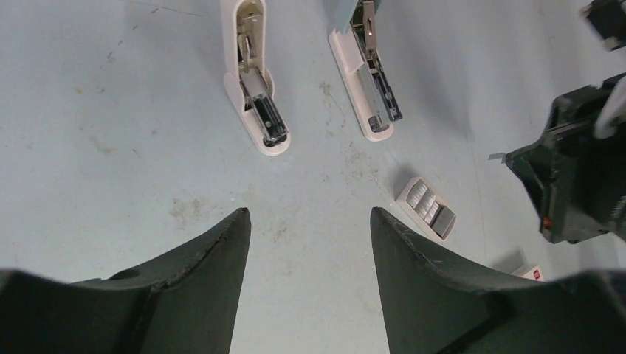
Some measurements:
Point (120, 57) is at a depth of 207 mm.
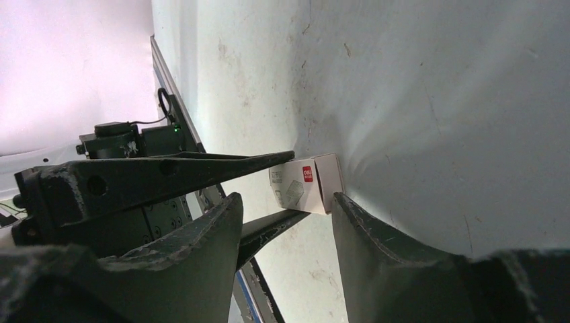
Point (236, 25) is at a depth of 237 mm.
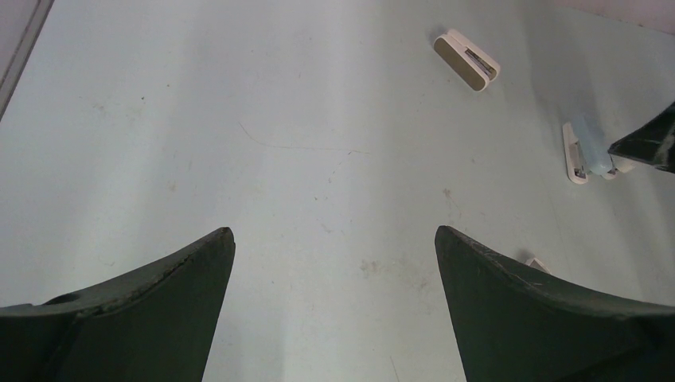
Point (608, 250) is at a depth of 482 mm.
